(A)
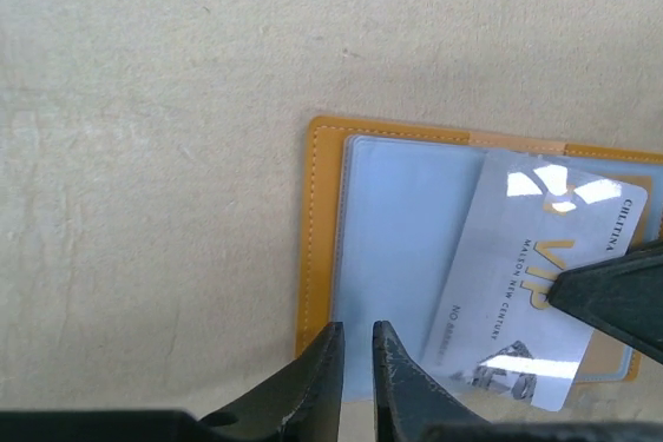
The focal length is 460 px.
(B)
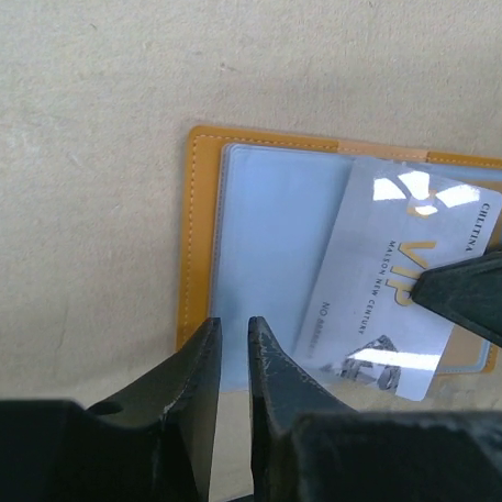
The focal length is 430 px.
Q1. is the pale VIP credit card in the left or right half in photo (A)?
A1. right

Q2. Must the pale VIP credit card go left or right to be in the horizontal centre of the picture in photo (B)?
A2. left

